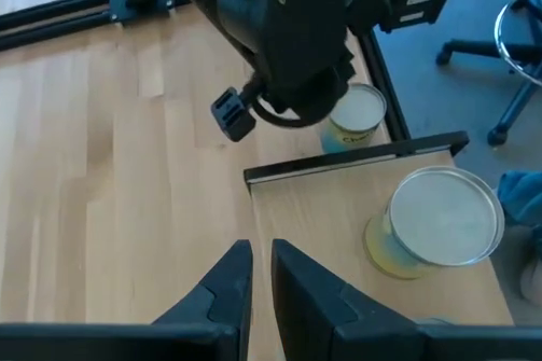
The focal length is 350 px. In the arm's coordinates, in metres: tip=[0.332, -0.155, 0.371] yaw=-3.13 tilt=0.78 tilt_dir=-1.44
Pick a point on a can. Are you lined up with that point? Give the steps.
Can: pixel (434, 231)
Going straight down, the gripper lands at: (270, 329)
Gap right in the image ≈ 0.114 m
Gap up in the image ≈ 0.045 m
Image right, in the arm's axes = (cos(yaw), sin(yaw)) = (cos(-3.13), sin(-3.13)) = (-1.000, -0.012)
Image up, in the arm's axes = (-sin(yaw), cos(yaw)) = (0.012, -1.000)
Move = gap right × image right + gap up × image up = 0.114 × (-1.000, -0.012) + 0.045 × (0.012, -1.000) = (-0.113, -0.046) m
Goal = tip + move = (0.332, -0.155) + (-0.113, -0.046) = (0.219, -0.201) m
Length of the move = √((-0.113)² + (-0.046)²) = 0.122 m
Lined up (within 0.02 m)? 0.122 ≥ 0.02, so no
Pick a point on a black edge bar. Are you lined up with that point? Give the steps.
Black edge bar: pixel (452, 141)
Going straight down, the gripper lands at: (270, 329)
Gap right in the image ≈ 0.177 m
Gap up in the image ≈ 0.148 m
Image right, in the arm's axes = (cos(yaw), sin(yaw)) = (cos(-3.13), sin(-3.13)) = (-1.000, -0.012)
Image up, in the arm's axes = (-sin(yaw), cos(yaw)) = (0.012, -1.000)
Move = gap right × image right + gap up × image up = 0.177 × (-1.000, -0.012) + 0.148 × (0.012, -1.000) = (-0.175, -0.150) m
Goal = tip + move = (0.332, -0.155) + (-0.175, -0.150) = (0.157, -0.305) m
Length of the move = √((-0.175)² + (-0.150)²) = 0.230 m
Lined up (within 0.02 m)? 0.230 ≥ 0.02, so no
